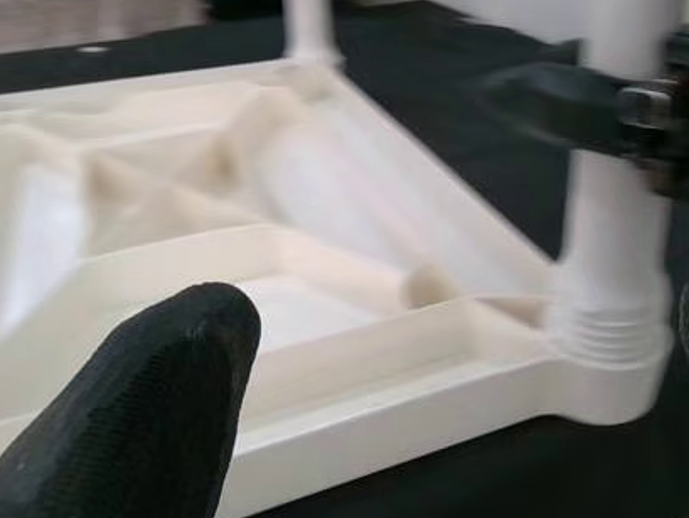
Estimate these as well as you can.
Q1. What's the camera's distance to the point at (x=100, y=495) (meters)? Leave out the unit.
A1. 0.068

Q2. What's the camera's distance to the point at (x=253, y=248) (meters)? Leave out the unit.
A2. 0.403

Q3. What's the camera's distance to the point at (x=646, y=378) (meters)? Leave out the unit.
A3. 0.303

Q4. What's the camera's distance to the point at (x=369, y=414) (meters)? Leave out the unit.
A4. 0.270

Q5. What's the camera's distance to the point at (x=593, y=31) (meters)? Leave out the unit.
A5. 0.236

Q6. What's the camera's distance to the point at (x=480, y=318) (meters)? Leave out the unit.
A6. 0.318

